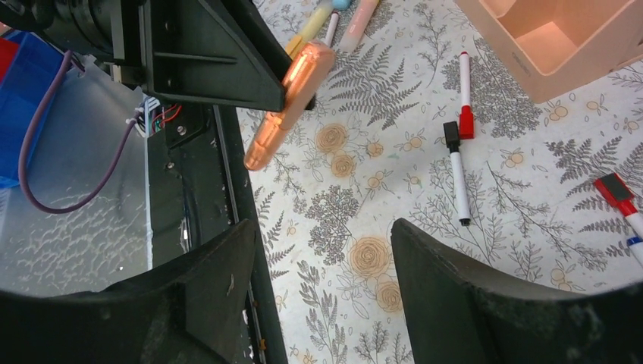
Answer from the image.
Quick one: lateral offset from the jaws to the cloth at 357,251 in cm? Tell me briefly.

That's 3.2 centimetres to the right.

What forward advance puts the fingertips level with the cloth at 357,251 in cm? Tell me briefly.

7.7 centimetres along the approach axis.

